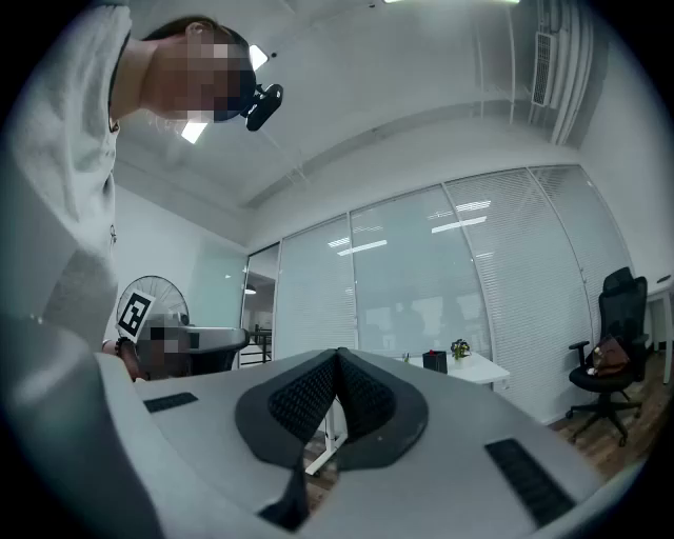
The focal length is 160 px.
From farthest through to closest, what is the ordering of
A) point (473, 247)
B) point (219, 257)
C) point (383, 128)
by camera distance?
point (219, 257) → point (383, 128) → point (473, 247)

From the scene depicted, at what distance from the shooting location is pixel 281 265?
6.846 feet

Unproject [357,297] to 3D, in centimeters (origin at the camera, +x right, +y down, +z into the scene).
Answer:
(18.9, 25.3, 146.6)

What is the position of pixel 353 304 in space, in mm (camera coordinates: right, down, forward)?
(149, 321, 1456)

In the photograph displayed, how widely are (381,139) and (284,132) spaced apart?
4.564 feet

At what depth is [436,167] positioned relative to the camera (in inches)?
55.31

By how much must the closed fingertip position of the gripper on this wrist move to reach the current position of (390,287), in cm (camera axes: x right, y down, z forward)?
(47.0, 10.1, 124.3)

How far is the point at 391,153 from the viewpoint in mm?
1761

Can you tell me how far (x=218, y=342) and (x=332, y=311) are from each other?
1.448m

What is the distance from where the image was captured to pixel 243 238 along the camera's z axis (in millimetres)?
2690

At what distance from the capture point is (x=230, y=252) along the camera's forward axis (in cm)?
237.4

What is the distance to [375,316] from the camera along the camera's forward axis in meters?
1.337

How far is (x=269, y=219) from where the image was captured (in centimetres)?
259.8

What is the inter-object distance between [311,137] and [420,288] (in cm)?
231.0

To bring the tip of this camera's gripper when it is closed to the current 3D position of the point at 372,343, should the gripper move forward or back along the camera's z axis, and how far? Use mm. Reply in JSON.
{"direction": "forward", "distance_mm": 1171}

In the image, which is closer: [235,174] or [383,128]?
[383,128]

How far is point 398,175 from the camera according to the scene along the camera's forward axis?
5.285 ft

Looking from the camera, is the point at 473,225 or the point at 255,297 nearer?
the point at 473,225

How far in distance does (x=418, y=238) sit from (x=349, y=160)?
1.637 m

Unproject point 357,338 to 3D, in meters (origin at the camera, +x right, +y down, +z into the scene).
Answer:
(0.179, 0.604, 1.339)

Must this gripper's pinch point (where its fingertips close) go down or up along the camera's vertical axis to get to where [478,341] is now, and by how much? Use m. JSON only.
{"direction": "down", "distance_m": 0.476}

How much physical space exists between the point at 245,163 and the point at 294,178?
0.844 metres

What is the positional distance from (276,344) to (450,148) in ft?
10.319

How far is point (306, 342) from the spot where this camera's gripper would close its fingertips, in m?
1.652

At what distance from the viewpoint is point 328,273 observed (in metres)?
1.698

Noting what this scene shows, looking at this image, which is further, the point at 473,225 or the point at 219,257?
the point at 219,257

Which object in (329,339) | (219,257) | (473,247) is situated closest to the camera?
(473,247)
